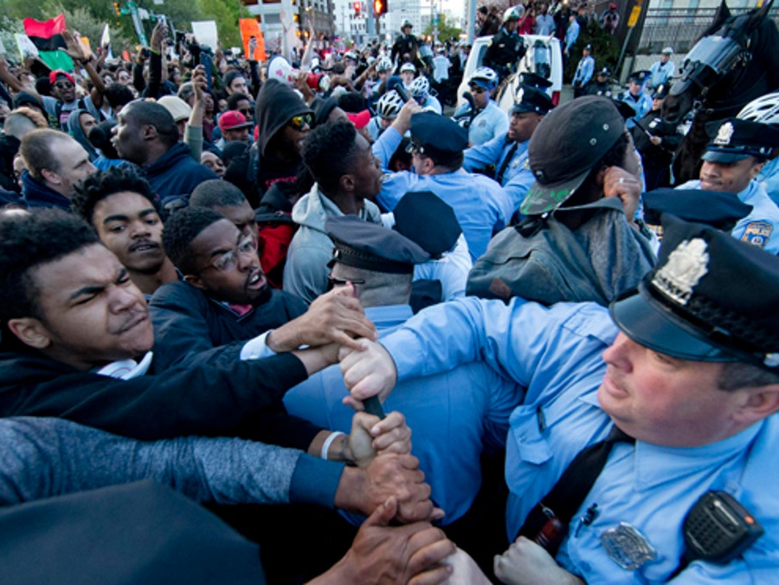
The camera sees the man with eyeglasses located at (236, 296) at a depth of 1002 millimetres.
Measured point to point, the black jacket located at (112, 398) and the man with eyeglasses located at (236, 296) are 424 millimetres apart.
